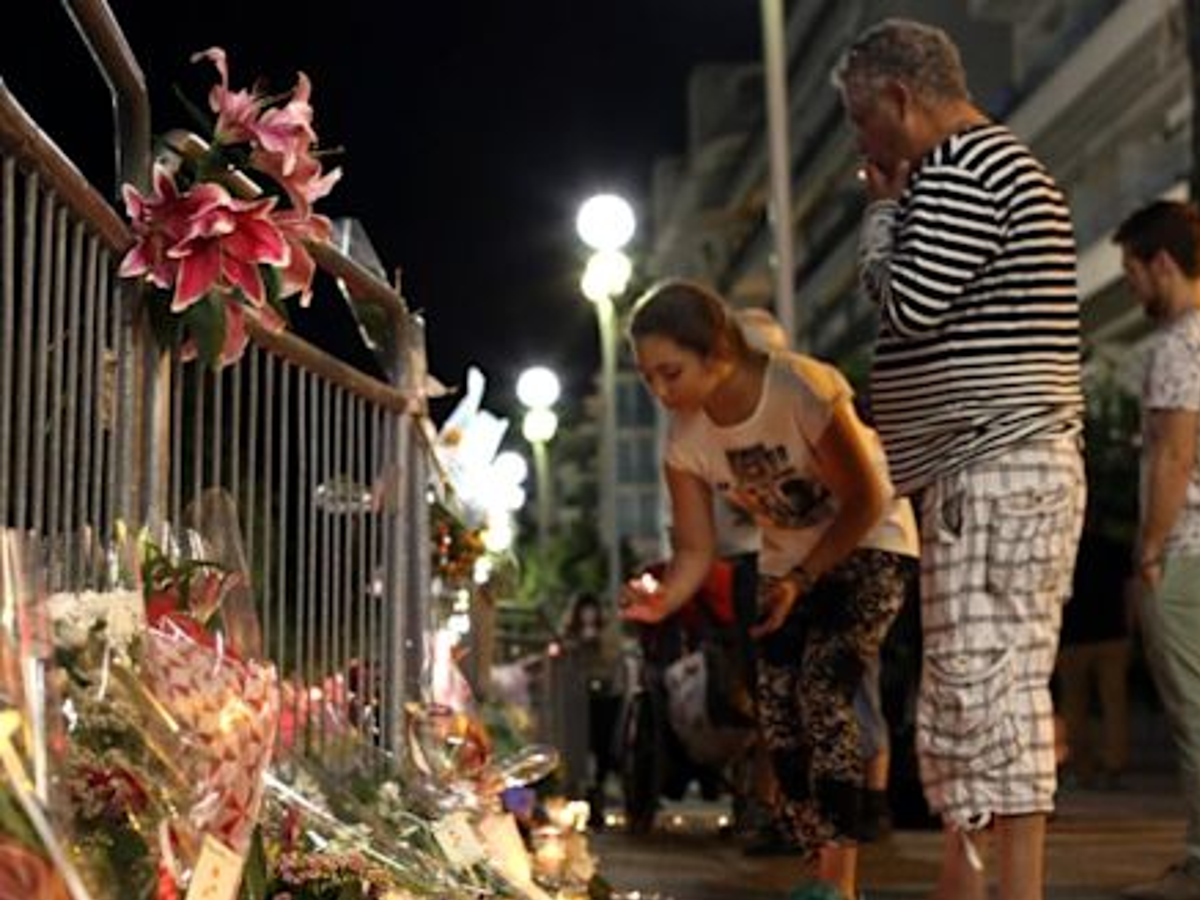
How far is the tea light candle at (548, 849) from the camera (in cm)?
727.7
